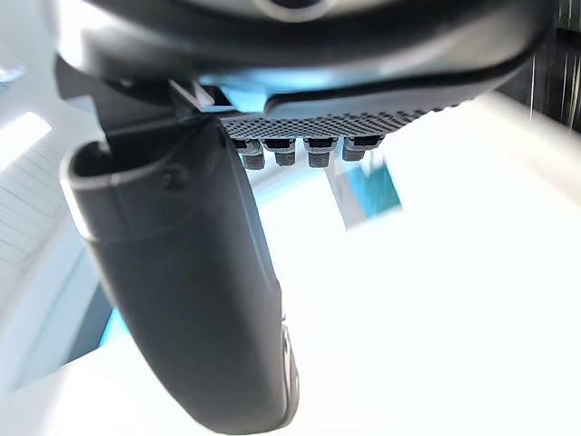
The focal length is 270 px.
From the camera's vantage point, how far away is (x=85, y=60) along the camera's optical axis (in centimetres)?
4.4

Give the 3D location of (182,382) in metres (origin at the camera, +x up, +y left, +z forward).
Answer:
(-0.037, 0.026, 0.063)

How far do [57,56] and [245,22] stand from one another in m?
0.03

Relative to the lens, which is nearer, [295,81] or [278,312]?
[295,81]

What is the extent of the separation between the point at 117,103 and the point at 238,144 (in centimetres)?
5.0

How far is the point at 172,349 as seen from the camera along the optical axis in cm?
5.9

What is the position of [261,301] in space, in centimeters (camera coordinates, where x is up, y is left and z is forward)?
(-1.8, 0.8, 6.4)

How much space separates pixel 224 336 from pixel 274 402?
29 millimetres

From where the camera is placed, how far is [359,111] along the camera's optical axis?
62mm

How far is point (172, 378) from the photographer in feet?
0.20

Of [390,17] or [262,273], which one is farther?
[262,273]

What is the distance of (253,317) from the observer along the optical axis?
62 mm

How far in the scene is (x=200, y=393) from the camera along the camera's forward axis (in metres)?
0.07

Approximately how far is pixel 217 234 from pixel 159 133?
0.068 ft

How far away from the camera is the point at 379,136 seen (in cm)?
9.3

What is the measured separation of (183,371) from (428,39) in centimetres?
7.9

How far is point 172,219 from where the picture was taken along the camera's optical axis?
0.05 metres

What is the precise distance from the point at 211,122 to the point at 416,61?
3.7 cm

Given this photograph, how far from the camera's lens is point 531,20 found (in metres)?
0.04

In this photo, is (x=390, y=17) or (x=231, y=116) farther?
(x=231, y=116)

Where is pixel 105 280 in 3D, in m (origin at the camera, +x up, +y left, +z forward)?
(-0.011, 0.036, 0.052)
